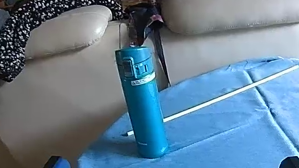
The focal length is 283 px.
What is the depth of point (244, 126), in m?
0.601
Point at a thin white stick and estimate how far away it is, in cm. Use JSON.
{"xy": [229, 94], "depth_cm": 73.7}
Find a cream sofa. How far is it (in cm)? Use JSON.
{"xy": [242, 24], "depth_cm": 83.2}
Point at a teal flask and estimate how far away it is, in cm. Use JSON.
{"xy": [143, 102], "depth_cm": 50.2}
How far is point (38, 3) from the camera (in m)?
0.853
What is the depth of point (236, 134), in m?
0.579
